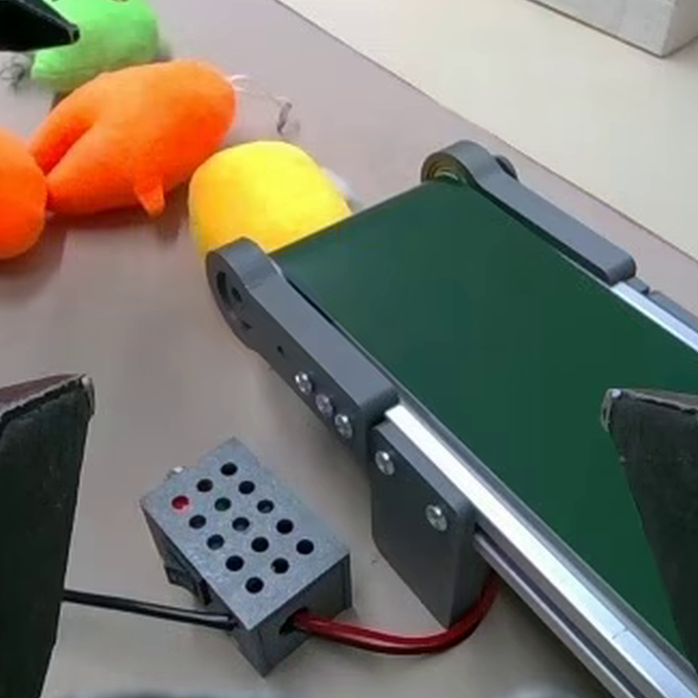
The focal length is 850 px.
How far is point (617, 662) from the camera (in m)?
0.19
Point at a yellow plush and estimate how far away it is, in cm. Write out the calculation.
Location: (265, 192)
Endpoints: (191, 227), (320, 168)
Size in the image = √((320 - 191)² + (227 - 168)²) = 142 px
Physical size ≈ 6.2 cm
Depth = focal length × physical size / size in the image = 850 × 6.2 / 142 = 37.1 cm
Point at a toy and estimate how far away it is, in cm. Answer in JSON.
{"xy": [136, 132], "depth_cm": 40.0}
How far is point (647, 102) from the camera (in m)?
0.47
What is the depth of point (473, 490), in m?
0.22
